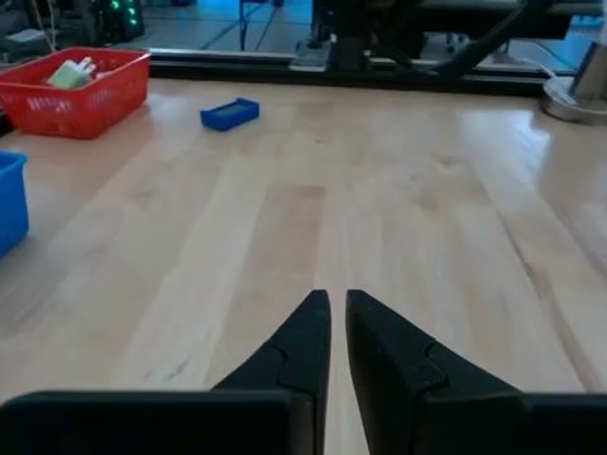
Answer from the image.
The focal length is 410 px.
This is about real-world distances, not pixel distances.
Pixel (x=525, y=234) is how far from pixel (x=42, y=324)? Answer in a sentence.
The distance of pixel (x=42, y=324) from pixel (x=525, y=234) is about 12.8 inches.

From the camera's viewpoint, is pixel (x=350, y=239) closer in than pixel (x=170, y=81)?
Yep.

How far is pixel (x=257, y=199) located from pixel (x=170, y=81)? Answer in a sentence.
The distance separating pixel (x=257, y=199) and pixel (x=170, y=81) is roughly 13.7 inches.

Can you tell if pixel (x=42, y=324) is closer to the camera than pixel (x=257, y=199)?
Yep.

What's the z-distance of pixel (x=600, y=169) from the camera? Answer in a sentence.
The distance from the camera to pixel (x=600, y=169) comes out to 15.4 inches.

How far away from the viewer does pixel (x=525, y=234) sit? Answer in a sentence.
Pixel (x=525, y=234) sits 12.0 inches from the camera.

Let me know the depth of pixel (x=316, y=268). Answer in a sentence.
The picture puts pixel (x=316, y=268) at a depth of 10.6 inches.

